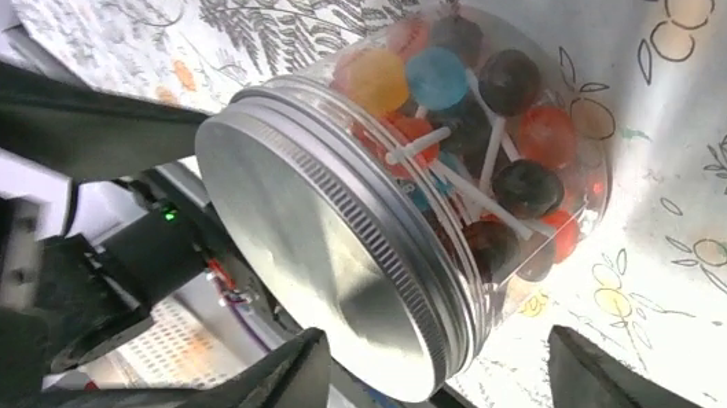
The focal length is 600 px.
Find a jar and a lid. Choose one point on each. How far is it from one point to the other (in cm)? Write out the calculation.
Jar: pixel (404, 175), depth ≈ 11.6 cm
Lid: pixel (331, 235), depth ≈ 11.9 cm
Offset in the image plane ≈ 1.9 cm
Depth offset = 11.9 - 11.6 = 0.3 cm
Distance = √(offset in the image plane² + depth offset²) = √(1.9² + 0.3²) = 1.9 cm
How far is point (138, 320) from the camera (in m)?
0.432
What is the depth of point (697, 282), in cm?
15.1
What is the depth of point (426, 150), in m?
0.122
